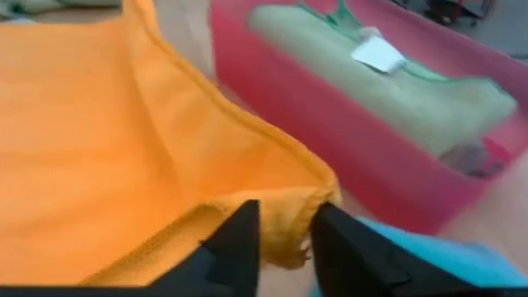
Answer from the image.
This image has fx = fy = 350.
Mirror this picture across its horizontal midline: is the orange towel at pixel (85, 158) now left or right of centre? left
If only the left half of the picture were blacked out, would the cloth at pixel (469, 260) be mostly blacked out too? no
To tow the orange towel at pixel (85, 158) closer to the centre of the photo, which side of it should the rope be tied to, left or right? right
